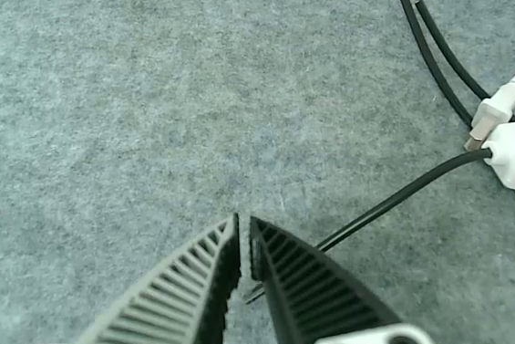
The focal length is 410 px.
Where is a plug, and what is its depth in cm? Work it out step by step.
Location: (496, 109)
Opposite edges: (491, 97), (511, 119)
Apparent size = √((511 − 491)² + (119 − 97)²) = 30 px
Physical size ≈ 1.3 cm
Depth = focal length × physical size / apparent size = 410 × 1.3 / 30 = 17.8 cm
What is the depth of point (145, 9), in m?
0.25
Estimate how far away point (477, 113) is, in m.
0.20
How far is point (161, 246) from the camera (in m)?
0.19
